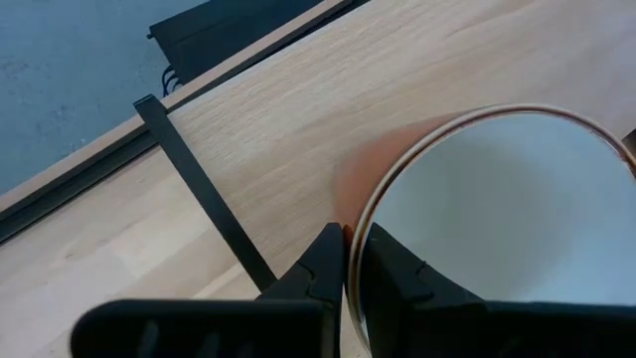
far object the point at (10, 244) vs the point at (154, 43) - the point at (154, 43)
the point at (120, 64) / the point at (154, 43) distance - 5 inches
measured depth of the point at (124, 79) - 43 inches
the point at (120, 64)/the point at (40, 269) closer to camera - the point at (40, 269)
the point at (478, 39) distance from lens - 9 inches
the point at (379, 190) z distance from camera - 4 inches
